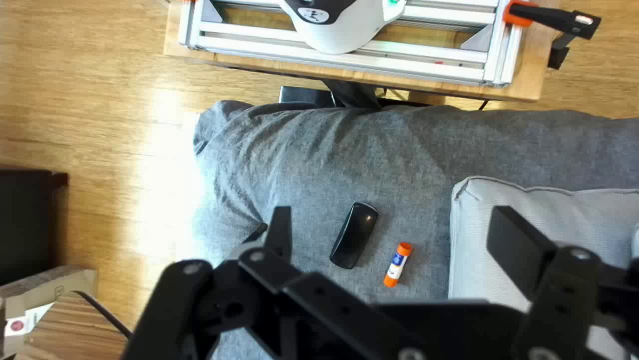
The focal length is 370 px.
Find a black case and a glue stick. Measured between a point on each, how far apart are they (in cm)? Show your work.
Black case: pixel (355, 235), depth ≈ 80.3 cm
Glue stick: pixel (397, 265), depth ≈ 78.0 cm
Difference in the image plane ≈ 10.7 cm
Depth difference = 80.3 - 78.0 = 2.3 cm
Straight-line distance = √(difference in the image plane² + depth difference²) = √(10.7² + 2.3²) = 10.9 cm
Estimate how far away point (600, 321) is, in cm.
11.5
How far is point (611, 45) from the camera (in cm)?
121.1
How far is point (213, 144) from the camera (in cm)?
96.6
